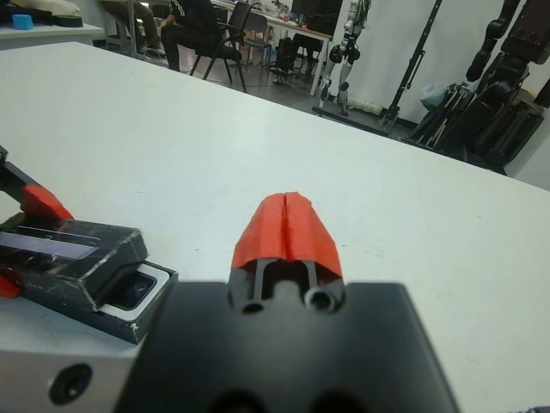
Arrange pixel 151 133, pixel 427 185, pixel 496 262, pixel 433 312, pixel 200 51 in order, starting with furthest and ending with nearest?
1. pixel 200 51
2. pixel 427 185
3. pixel 151 133
4. pixel 496 262
5. pixel 433 312

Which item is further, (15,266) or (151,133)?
(151,133)

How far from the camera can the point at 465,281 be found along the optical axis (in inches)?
10.97

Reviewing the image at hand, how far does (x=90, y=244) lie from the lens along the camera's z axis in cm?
16.3

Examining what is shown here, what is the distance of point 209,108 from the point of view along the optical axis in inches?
20.38

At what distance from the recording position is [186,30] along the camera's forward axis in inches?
102.40

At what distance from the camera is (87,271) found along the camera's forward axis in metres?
0.147

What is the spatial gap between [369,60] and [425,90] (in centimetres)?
76.4

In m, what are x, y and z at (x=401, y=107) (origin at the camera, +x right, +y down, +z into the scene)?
(1.468, -1.426, 3.172)

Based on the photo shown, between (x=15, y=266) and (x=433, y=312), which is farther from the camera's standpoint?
(x=433, y=312)

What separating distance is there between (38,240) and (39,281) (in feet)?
0.097

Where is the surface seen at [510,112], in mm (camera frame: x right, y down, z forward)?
(2108, -1018, 2327)

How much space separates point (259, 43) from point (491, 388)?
4.814m

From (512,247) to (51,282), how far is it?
0.495 m

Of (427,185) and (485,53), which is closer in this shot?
(427,185)

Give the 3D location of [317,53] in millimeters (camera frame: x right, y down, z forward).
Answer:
(533, -2622, 3982)

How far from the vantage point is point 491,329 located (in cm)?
23.6

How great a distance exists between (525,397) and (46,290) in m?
0.352

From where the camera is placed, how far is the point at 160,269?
191 mm

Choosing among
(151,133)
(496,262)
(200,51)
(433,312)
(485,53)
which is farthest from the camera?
(200,51)

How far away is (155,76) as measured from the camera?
0.609 meters

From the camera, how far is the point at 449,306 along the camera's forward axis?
0.248 meters
